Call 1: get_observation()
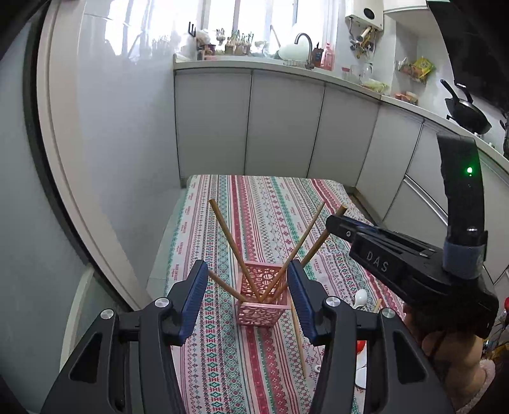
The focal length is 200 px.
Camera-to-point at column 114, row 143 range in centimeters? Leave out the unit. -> 42
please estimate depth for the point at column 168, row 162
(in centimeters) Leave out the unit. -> 94
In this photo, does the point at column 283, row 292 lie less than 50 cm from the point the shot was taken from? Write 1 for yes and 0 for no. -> 1
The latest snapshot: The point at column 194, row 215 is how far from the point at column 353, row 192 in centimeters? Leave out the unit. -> 123
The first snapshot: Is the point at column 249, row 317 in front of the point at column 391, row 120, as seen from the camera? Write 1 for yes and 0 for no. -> 1
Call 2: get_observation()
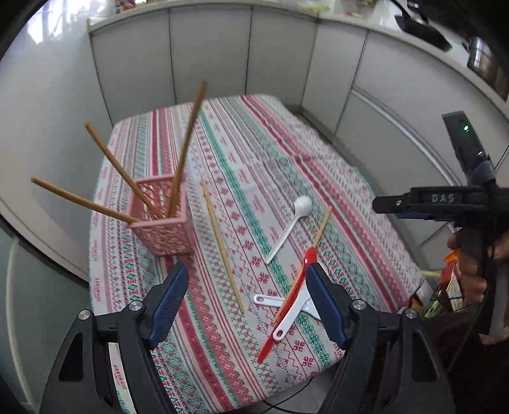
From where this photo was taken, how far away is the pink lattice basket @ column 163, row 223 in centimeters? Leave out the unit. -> 20
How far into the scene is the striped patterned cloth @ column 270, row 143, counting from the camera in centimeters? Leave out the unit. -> 47
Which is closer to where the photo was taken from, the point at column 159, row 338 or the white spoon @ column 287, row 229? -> point at column 159, row 338
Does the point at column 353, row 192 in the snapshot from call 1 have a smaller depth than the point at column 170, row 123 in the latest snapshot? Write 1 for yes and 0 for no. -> 0
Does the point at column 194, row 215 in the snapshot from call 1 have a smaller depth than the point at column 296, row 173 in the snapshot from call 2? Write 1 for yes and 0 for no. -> 0
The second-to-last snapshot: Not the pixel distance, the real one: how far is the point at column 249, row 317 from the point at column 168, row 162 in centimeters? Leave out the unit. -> 89
